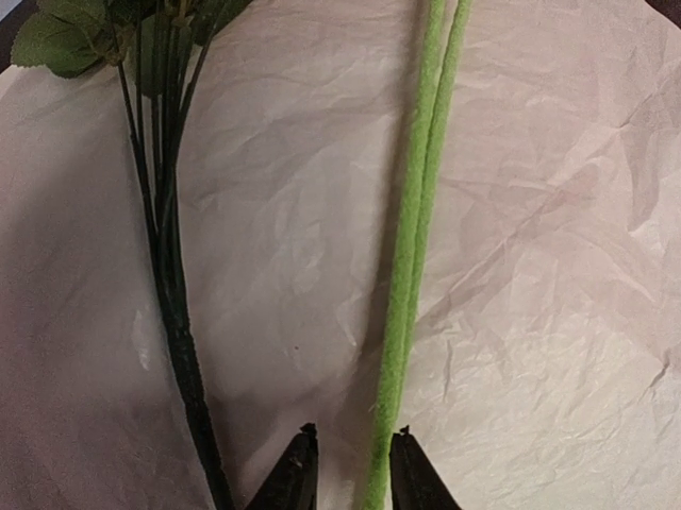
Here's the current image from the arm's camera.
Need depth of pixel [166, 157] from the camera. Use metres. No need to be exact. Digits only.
0.11
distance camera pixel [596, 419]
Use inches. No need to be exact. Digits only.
4
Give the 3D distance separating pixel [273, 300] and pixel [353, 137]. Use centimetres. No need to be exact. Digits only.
7
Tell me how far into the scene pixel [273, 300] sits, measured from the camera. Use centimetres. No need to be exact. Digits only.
12
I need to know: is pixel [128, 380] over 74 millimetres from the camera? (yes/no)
Yes
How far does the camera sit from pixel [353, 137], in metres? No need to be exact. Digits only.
0.13
